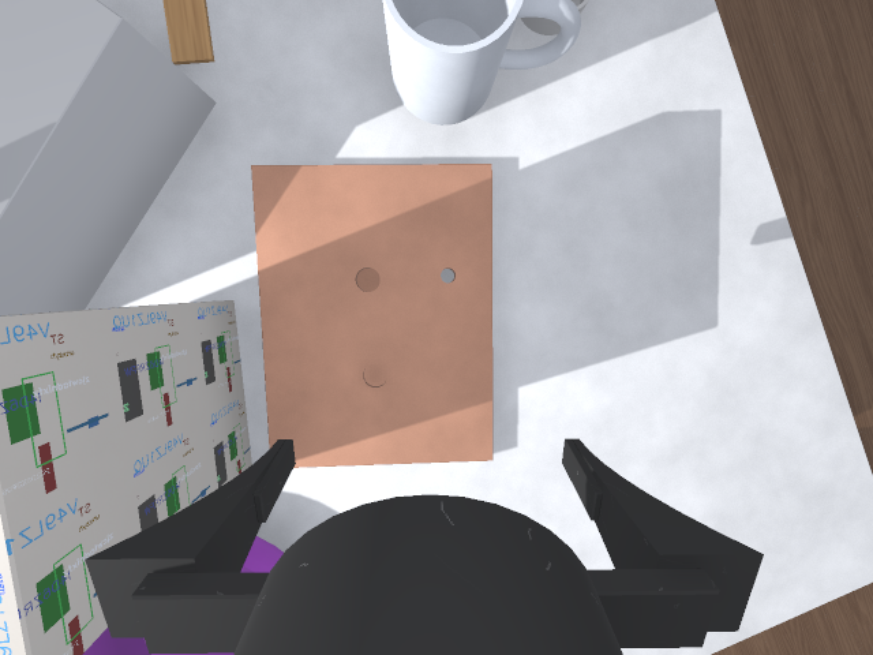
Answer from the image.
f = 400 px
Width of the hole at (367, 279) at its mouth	1.6 centimeters
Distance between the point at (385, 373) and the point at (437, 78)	17.3 centimeters
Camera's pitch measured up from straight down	6°
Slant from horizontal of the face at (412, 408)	0°
